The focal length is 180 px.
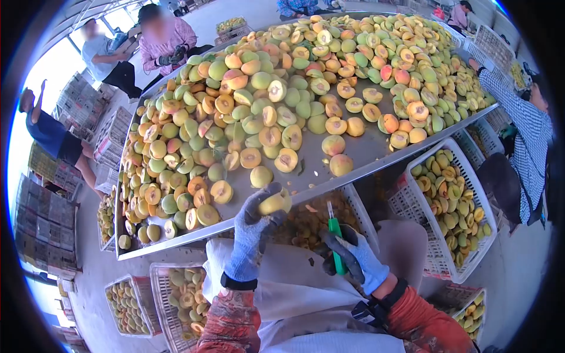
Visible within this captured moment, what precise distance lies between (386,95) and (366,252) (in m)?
0.583

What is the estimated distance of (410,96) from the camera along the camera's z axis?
1.358ft

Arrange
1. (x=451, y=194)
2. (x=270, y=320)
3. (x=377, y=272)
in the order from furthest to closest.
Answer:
(x=451, y=194) > (x=270, y=320) > (x=377, y=272)

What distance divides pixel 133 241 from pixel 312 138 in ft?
2.637

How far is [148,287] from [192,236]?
64.7cm

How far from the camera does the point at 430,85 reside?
0.430m

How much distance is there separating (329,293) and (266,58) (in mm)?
705

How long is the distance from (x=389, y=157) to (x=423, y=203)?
271 mm

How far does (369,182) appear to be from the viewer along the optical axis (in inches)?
31.57

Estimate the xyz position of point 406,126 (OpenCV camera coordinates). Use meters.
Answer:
(0.367, -0.165, 0.436)

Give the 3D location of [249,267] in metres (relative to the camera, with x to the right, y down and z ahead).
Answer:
(-0.059, 0.145, 0.275)

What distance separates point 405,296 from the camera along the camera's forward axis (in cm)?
21.4

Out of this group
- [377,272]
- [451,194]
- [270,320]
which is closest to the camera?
[377,272]

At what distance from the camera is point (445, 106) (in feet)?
1.388

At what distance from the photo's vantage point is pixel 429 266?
1.765ft

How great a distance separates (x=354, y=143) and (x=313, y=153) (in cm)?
13.2

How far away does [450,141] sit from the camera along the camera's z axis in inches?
21.67

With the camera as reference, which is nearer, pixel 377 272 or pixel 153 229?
pixel 377 272

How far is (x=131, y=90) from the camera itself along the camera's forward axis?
5.158 ft

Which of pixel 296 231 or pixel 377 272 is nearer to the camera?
pixel 377 272

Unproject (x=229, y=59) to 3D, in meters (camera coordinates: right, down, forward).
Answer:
(-0.167, -0.371, 0.442)

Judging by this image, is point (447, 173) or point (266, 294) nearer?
point (266, 294)

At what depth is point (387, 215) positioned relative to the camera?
0.772m
